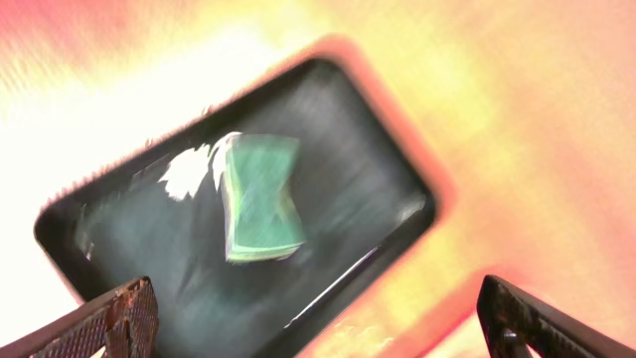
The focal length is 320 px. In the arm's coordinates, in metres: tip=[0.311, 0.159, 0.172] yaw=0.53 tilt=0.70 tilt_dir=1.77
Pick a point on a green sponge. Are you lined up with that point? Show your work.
Green sponge: pixel (263, 232)
Spot straight below the gripper: (259, 261)
Error right in the image: about 0.002 m
Error up in the image: about 0.024 m
Image right, in the arm's axes = (cos(yaw), sin(yaw)) = (cos(0.53), sin(0.53)) = (0.863, 0.506)
Image up, in the arm's axes = (-sin(yaw), cos(yaw)) = (-0.506, 0.863)
Move = error right * image right + error up * image up = 0.002 * (0.863, 0.506) + 0.024 * (-0.506, 0.863) = (-0.010, 0.022) m
New position = tip + move = (0.311, 0.159) + (-0.010, 0.022) = (0.301, 0.181) m
Length of the move = sqrt((-0.010)^2 + 0.022^2) = 0.024 m
Lined up (within 0.02 m)? 0.024 >= 0.02, so no
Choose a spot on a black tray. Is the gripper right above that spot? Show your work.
Black tray: pixel (117, 234)
Spot straight below the gripper: (259, 261)
Error right in the image: about -0.109 m
Error up in the image: about 0.020 m
Image right, in the arm's axes = (cos(yaw), sin(yaw)) = (cos(0.53), sin(0.53)) = (0.863, 0.506)
Image up, in the arm's axes = (-sin(yaw), cos(yaw)) = (-0.506, 0.863)
Move = error right * image right + error up * image up = -0.109 * (0.863, 0.506) + 0.020 * (-0.506, 0.863) = (-0.104, -0.038) m
New position = tip + move = (0.311, 0.159) + (-0.104, -0.038) = (0.207, 0.121) m
Length of the move = sqrt((-0.104)^2 + (-0.038)^2) = 0.111 m
Lined up (within 0.02 m)? 0.111 >= 0.02, so no
